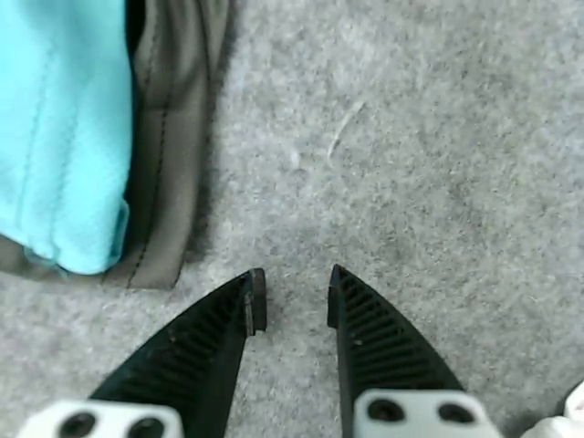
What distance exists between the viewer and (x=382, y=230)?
13.9 centimetres

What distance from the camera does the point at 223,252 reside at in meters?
0.131

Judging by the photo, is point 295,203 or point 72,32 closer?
point 72,32

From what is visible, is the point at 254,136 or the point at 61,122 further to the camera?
the point at 254,136

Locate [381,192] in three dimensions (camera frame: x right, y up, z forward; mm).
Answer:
(33, 7, 137)

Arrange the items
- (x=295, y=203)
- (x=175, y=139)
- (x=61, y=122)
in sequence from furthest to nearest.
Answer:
(x=295, y=203), (x=175, y=139), (x=61, y=122)

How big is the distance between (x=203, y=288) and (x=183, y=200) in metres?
0.033

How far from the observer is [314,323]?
0.139 metres

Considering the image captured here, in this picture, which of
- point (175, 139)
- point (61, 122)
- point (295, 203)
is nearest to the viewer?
point (61, 122)

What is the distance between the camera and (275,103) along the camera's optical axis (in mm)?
128

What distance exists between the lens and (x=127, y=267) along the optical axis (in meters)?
0.109

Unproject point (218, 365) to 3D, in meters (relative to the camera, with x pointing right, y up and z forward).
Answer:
(-0.014, -0.033, 0.090)

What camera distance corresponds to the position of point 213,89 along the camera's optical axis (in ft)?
0.408

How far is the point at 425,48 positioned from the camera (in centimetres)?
13.3

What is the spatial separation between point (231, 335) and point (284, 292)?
0.121ft

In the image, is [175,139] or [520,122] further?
[520,122]

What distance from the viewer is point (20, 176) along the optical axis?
8.4cm

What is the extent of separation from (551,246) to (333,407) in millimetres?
96

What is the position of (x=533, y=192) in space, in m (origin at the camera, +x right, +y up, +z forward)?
(0.087, 0.007, 0.145)

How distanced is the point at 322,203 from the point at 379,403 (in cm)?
7.0

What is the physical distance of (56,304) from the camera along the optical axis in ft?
0.413

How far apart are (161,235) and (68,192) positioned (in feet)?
0.094

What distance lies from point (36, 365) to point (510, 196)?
6.42 inches
